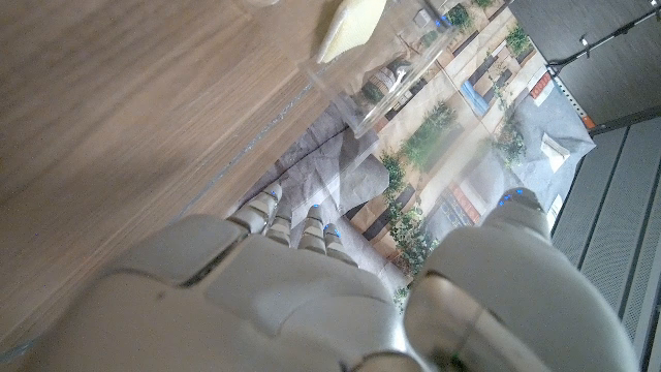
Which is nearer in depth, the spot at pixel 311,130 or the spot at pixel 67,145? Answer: the spot at pixel 67,145
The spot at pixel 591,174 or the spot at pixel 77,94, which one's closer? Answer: the spot at pixel 77,94
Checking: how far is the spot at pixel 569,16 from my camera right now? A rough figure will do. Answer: about 1.5 metres
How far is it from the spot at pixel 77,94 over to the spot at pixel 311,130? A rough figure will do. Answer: about 0.5 metres
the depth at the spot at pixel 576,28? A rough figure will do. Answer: about 1.6 metres
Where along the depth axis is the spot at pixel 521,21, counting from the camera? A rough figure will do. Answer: about 1.7 metres
